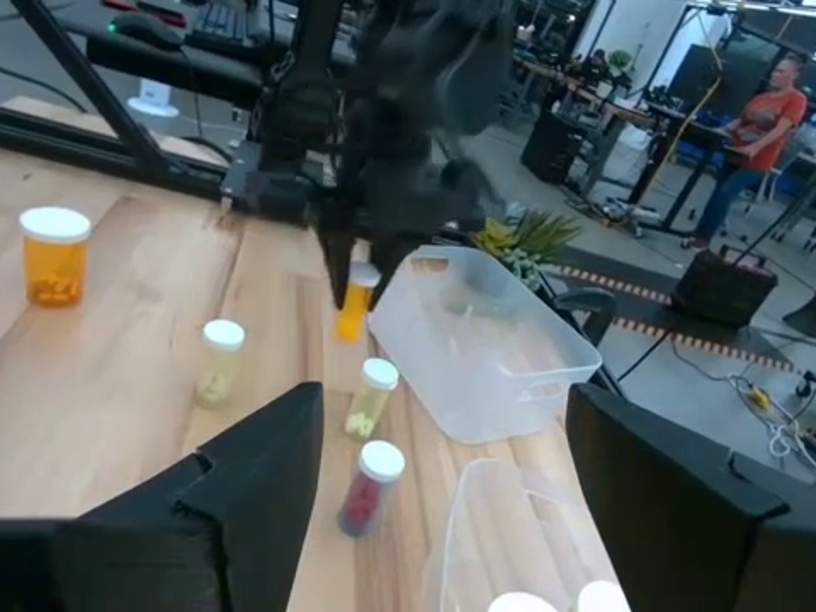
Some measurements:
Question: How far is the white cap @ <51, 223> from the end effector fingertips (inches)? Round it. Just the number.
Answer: 16

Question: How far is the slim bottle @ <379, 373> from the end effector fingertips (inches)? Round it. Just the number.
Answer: 11

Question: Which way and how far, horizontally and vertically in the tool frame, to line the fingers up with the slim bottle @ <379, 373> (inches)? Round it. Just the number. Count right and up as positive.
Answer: [-1, -5]

